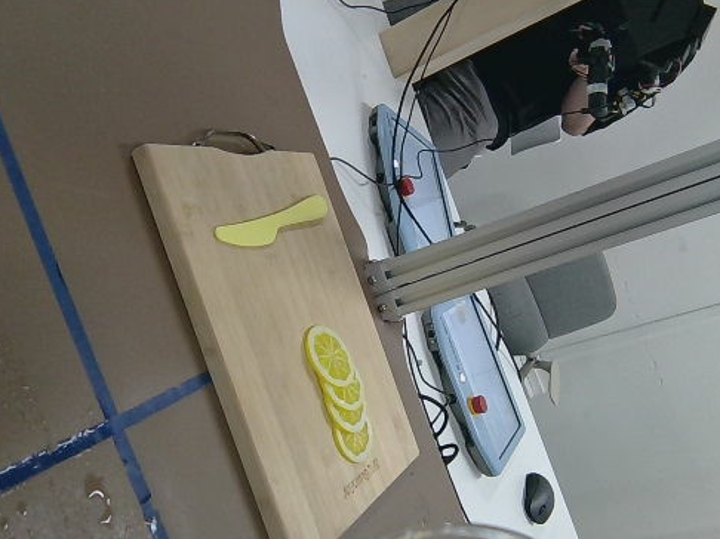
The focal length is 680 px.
Q: Which is more close to camera, the spot at pixel <385, 350> or the spot at pixel <532, 344>?
A: the spot at pixel <385, 350>
Q: Please compute the straight-line distance between the spot at pixel <436, 107> and the spot at pixel <302, 240>.
A: approx. 97.6 centimetres
Q: In the actual world, the spot at pixel <141, 233> is how far from the spot at pixel <532, 344>?
A: approx. 185.1 centimetres
Q: What is the depth value of the spot at pixel <436, 107>?
A: approx. 152.5 centimetres
Q: Depth ordering question: the spot at pixel <520, 67> in front of the spot at pixel <302, 240> relative to the camera?
A: no
